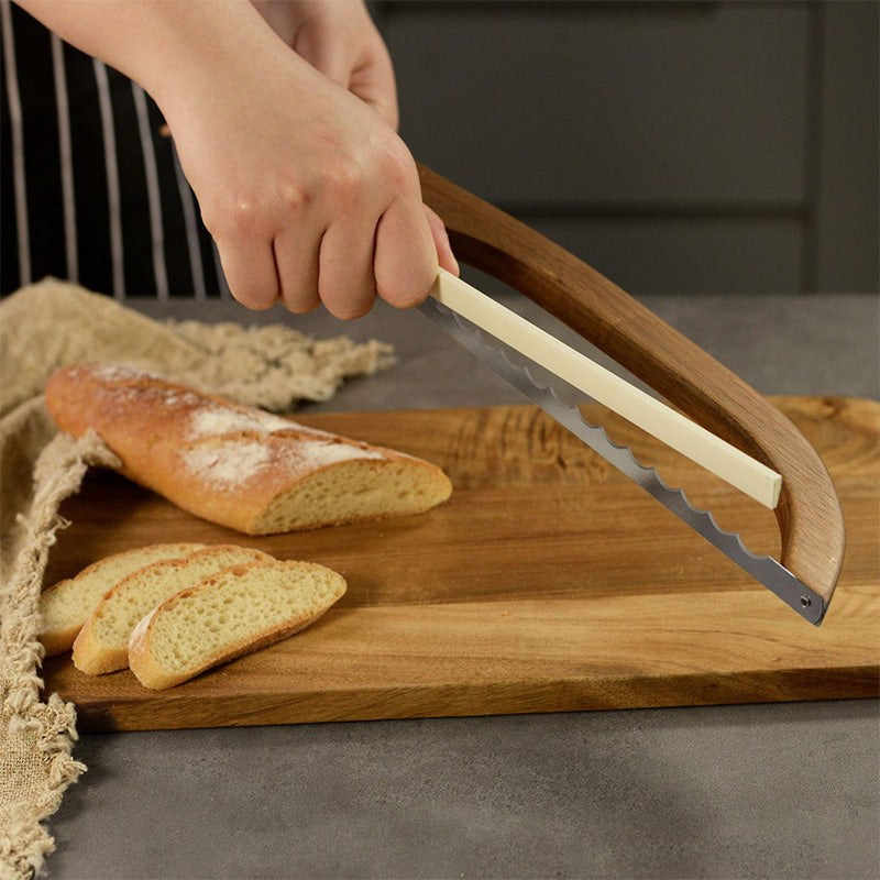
Measured from the camera, the curved wooden handle near (657, 367) is seven hundred two millimetres away.
In camera coordinates, pixel (409, 629) has a depth of six hundred ninety-seven millimetres.
The distance between the lens and the serrated blade near (630, 465) is six hundred forty millimetres.
The scene depth at the bow bread knife near (644, 358) is seven hundred seven millimetres.
The z-distance from the camera to pixel (118, 395) is eight hundred seventy-two millimetres.
The camera's distance to pixel (235, 623) comes out to six hundred seventy-nine millimetres.
Looking through the camera, pixel (873, 615) is about six hundred ninety-nine millimetres away.
